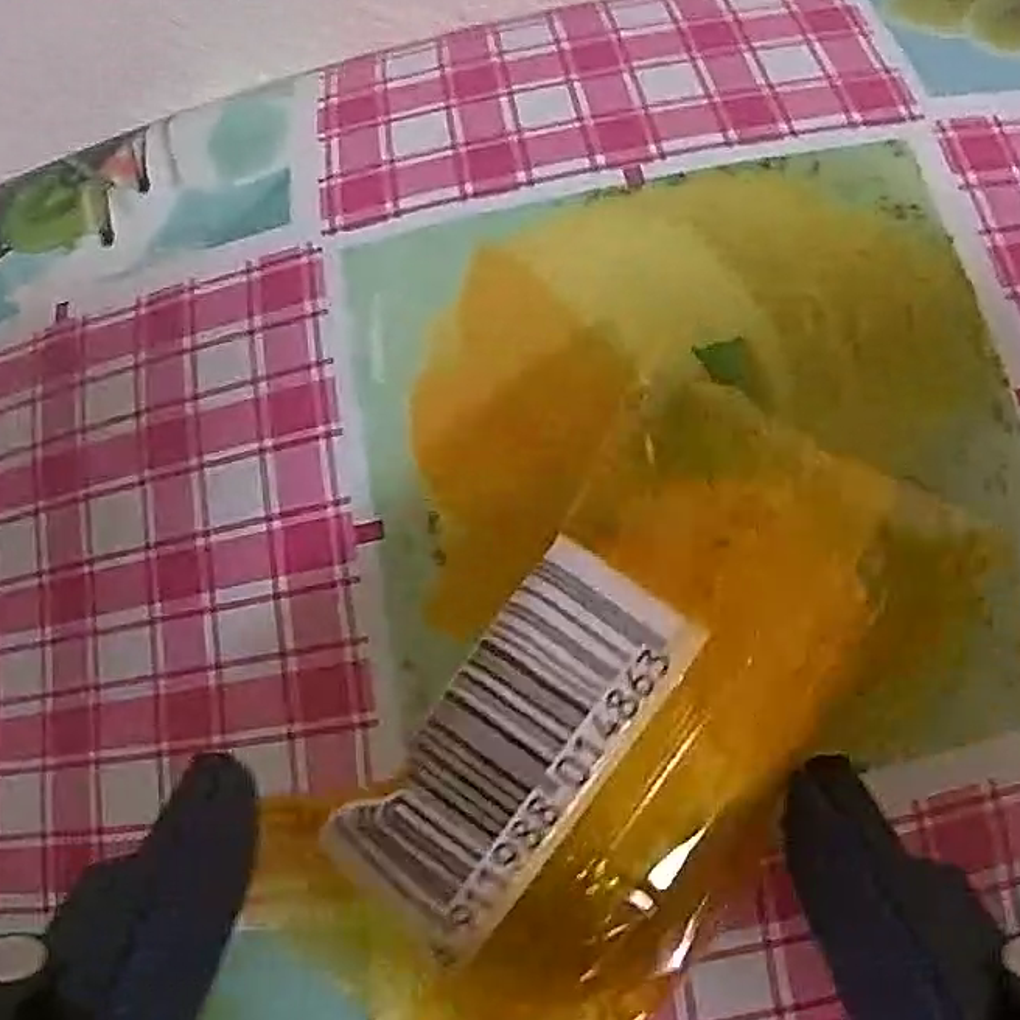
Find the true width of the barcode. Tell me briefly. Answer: The estimated width of the barcode is 0.8 inches.
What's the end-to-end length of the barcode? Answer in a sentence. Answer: A ruler laid along the barcode would read about 1.8 inches.
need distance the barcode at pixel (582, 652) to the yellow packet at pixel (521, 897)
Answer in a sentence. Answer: The Euclidean distance from the barcode at pixel (582, 652) to the yellow packet at pixel (521, 897) measures 1.1 inches.
